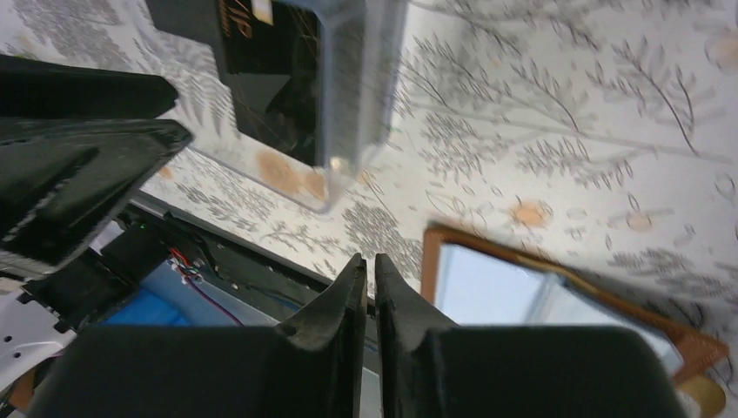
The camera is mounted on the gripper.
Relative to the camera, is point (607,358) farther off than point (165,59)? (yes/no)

no

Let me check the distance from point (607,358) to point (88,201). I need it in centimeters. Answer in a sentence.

Point (88,201) lies at a distance from point (607,358) of about 19.1 cm.

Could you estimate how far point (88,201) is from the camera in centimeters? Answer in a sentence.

The range from the camera to point (88,201) is 15.9 cm.

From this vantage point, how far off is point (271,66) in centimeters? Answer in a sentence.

Judging by eye, point (271,66) is 15.7 cm from the camera.

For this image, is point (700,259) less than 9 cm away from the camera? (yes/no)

no

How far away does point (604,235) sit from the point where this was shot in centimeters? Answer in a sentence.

From where the picture was taken, point (604,235) is about 18.4 cm away.

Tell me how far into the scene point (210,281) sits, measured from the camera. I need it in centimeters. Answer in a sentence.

Point (210,281) sits 53.9 cm from the camera.

